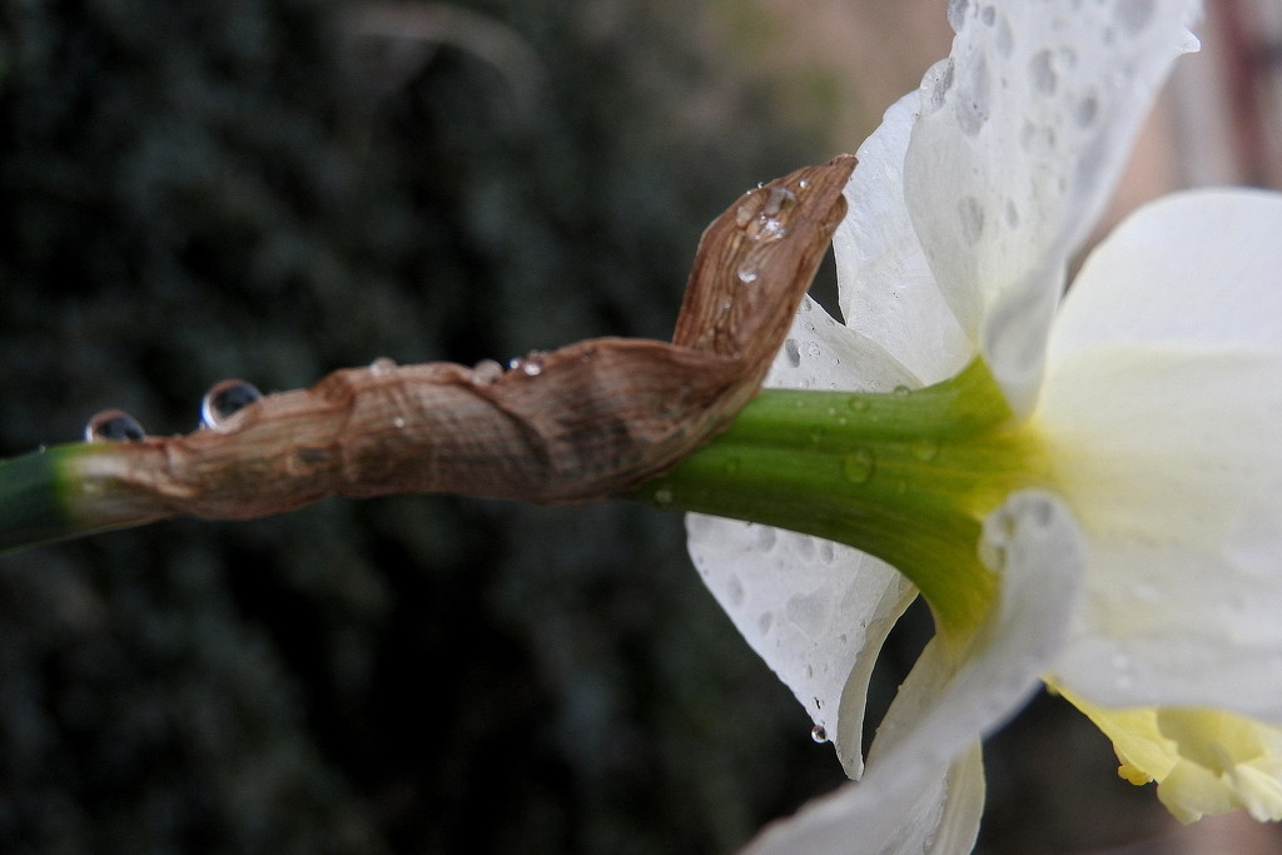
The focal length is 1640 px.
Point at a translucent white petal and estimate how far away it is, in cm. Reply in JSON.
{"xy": [803, 571], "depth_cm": 10.0}
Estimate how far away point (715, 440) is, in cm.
8.2
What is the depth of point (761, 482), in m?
0.08
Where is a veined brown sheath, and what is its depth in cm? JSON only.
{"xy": [481, 406], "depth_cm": 7.7}
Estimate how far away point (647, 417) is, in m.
0.08
